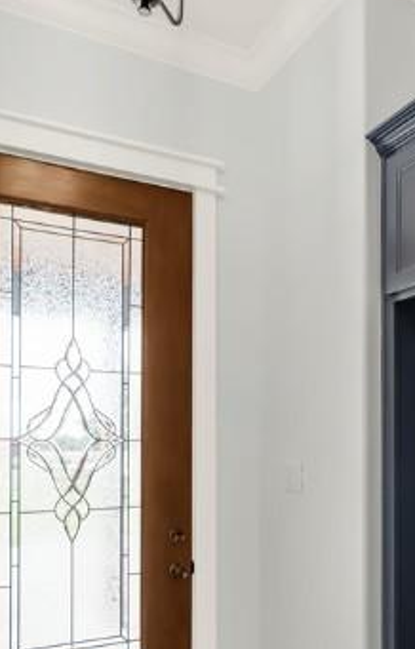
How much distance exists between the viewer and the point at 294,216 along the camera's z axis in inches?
99.7

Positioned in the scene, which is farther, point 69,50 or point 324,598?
point 69,50

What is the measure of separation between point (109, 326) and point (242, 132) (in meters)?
1.01

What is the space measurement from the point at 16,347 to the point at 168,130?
3.40 feet

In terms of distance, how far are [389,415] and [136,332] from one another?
3.27ft

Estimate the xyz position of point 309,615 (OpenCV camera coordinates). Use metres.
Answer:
(0.37, 1.05, 2.13)

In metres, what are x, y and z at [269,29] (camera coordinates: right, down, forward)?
(0.25, -1.11, 2.66)

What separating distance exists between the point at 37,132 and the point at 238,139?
819 mm

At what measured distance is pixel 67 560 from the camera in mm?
2183

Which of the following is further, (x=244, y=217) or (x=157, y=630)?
(x=244, y=217)

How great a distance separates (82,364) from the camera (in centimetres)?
232

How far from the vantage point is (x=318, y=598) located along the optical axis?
2087 millimetres

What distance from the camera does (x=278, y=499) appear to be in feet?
7.90

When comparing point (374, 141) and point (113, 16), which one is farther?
point (113, 16)

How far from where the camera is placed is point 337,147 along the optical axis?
230cm

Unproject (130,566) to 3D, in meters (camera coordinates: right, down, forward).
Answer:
(-0.28, 0.91, 2.27)

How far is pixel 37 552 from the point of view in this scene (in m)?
2.14

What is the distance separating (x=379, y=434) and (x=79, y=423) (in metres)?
1.06

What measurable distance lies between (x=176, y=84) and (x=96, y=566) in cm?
187

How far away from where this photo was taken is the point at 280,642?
7.49ft

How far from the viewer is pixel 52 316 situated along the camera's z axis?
7.55 ft
